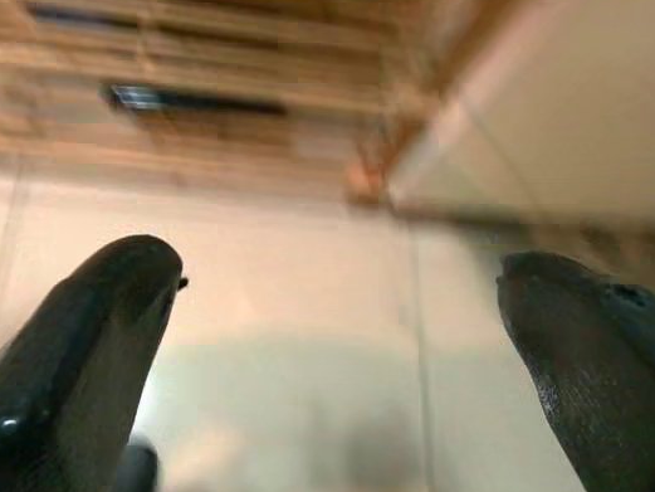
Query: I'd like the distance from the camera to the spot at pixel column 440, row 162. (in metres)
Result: About 0.590 metres.
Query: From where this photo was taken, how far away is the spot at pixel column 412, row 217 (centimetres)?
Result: About 82.2 centimetres.
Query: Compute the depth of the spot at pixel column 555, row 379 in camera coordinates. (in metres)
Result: About 0.088 metres.
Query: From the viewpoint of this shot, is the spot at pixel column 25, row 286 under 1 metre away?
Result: Yes.
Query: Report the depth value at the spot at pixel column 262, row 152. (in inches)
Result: About 31.8 inches.
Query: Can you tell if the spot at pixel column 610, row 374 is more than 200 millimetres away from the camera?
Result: No.
